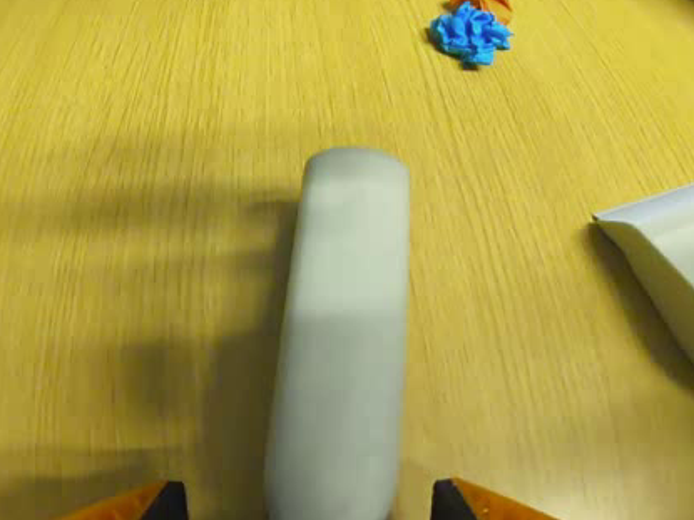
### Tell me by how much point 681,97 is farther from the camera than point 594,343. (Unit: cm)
7.8

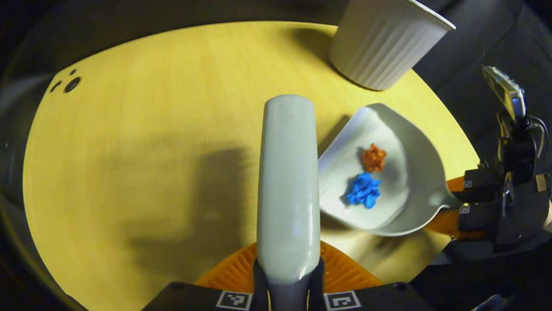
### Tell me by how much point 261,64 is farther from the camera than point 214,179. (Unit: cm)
10.5

